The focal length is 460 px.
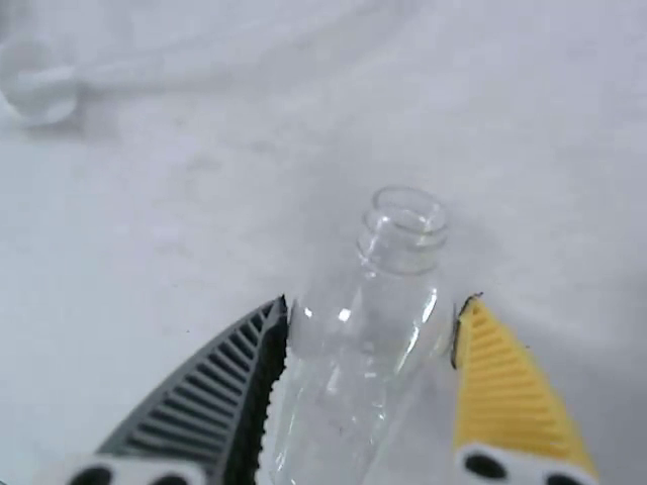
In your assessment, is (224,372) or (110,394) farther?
(110,394)

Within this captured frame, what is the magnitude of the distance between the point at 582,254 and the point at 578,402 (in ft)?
0.186

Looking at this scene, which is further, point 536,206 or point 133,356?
point 133,356

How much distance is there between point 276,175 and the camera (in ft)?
0.472

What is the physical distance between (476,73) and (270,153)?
6.3cm

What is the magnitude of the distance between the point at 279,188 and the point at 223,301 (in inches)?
2.51

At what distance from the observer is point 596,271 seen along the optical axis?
0.120 meters

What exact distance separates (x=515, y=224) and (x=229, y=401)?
0.280ft

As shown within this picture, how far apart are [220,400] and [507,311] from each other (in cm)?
9.0

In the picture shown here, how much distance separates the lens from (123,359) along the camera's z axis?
24.9cm

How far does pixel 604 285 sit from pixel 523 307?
2.2cm

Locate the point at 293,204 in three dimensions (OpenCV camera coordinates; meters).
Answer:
(-0.010, -0.013, 0.147)

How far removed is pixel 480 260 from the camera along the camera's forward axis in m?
0.132

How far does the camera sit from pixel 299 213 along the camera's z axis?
148 millimetres

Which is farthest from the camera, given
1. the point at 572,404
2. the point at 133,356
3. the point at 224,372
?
the point at 133,356

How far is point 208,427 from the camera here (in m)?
0.087

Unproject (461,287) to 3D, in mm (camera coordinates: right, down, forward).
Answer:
(40, 13, 134)

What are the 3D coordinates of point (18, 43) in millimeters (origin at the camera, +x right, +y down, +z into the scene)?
(-104, -68, 155)

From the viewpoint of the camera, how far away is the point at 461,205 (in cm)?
12.7

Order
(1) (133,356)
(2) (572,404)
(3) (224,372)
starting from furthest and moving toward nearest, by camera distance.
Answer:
(1) (133,356), (2) (572,404), (3) (224,372)

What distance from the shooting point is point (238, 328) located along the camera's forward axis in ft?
0.374

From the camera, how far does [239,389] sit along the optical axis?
3.83 inches
